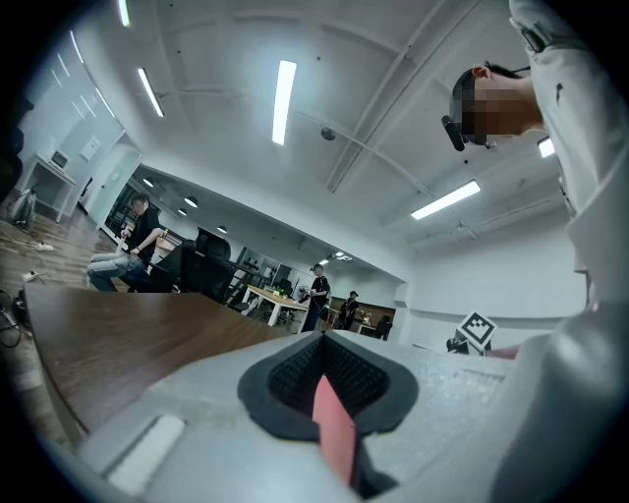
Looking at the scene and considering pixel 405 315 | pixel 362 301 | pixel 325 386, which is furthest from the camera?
pixel 362 301

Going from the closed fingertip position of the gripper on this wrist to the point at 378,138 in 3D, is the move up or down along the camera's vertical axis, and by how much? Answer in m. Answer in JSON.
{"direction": "up", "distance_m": 1.769}

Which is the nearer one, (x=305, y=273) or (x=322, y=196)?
(x=322, y=196)

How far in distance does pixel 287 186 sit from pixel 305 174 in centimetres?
54.1

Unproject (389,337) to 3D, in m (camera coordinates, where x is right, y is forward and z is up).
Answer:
(1.838, 3.286, -2.134)

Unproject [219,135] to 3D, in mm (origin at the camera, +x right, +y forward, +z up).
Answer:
(-2391, 2606, 2915)

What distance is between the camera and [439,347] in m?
2.075

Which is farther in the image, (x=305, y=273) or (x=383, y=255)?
(x=305, y=273)

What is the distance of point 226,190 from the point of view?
268.6cm

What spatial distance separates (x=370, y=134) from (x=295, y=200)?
1.899 metres

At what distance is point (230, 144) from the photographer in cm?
279.2

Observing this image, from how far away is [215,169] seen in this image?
267.1 centimetres

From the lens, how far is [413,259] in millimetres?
3559

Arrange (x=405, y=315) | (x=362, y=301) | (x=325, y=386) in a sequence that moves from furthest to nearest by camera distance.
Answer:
1. (x=362, y=301)
2. (x=405, y=315)
3. (x=325, y=386)

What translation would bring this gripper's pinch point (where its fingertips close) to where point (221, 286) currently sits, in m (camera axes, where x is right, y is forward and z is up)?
(-0.691, 0.818, -0.173)

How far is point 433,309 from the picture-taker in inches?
97.84

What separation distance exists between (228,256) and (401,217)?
317.8 centimetres

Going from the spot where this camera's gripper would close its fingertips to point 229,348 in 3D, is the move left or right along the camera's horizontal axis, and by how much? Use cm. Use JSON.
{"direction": "left", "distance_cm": 27.5}

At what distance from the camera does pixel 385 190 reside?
2.737 metres

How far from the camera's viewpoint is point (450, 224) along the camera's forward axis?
241.5cm

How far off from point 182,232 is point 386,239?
258.16 inches

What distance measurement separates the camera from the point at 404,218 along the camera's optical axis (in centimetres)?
306.4

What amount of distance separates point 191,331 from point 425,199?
11.517ft

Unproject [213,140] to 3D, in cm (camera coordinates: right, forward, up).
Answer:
(-261.2, 269.5, 285.7)

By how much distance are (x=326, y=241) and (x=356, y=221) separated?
900mm

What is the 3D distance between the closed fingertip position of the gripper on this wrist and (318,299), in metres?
3.035

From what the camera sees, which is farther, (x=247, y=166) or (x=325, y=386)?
(x=247, y=166)
